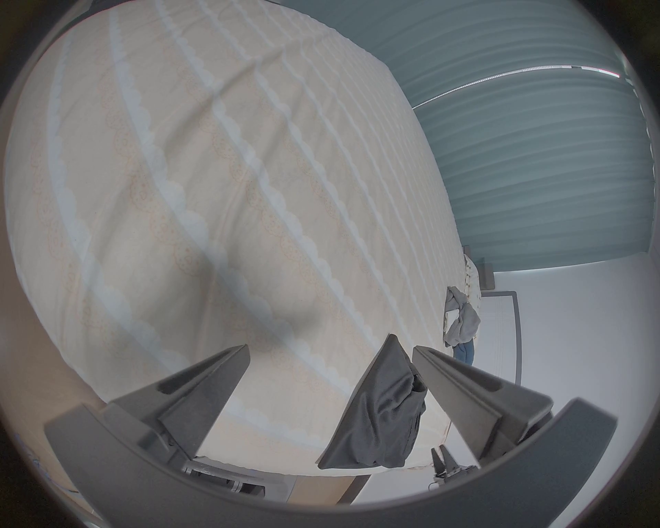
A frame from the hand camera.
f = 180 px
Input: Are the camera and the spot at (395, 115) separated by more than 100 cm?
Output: No.
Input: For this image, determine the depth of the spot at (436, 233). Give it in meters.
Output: Approx. 0.574 m.
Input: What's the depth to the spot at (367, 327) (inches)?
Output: Approx. 9.2 in.
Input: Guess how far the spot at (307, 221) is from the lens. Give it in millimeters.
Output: Approx. 181 mm.
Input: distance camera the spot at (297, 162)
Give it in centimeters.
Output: Approx. 17.7 cm.
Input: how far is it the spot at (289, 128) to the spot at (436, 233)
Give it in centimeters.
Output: Approx. 58.9 cm.
